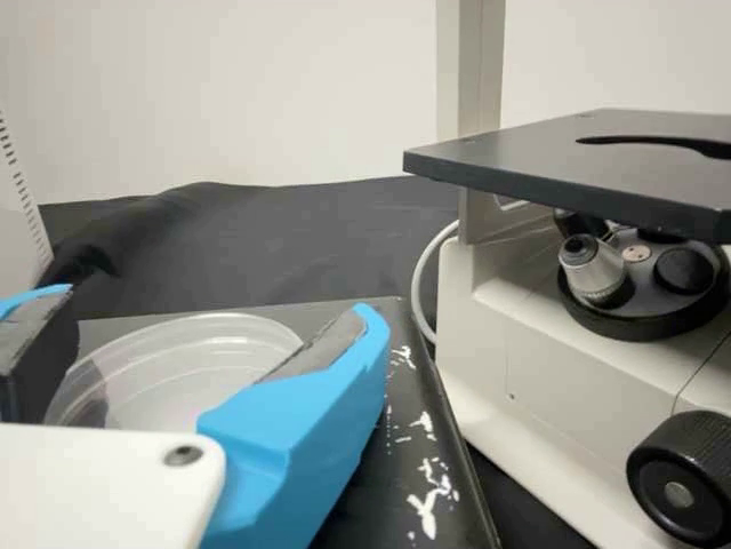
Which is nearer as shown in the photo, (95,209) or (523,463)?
(523,463)

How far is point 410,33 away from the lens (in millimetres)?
1008

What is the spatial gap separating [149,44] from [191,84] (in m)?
0.104

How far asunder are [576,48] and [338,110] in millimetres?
475

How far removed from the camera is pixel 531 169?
219mm

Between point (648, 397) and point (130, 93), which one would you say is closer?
point (648, 397)

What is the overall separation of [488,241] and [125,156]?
40.18 inches

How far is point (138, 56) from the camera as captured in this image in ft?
3.343

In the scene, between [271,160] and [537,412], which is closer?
[537,412]

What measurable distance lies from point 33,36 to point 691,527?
1.260 meters

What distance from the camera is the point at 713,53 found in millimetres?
784

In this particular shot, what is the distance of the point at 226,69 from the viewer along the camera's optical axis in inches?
40.55

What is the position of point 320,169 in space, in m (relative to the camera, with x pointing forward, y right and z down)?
(1.116, -0.103, -0.233)

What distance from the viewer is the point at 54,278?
57.2cm

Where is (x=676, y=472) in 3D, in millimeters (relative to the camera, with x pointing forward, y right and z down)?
(194, 120, 77)

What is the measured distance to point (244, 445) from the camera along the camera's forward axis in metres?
0.074

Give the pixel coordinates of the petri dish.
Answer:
[160,372]

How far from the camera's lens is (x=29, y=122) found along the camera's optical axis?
1.067 m
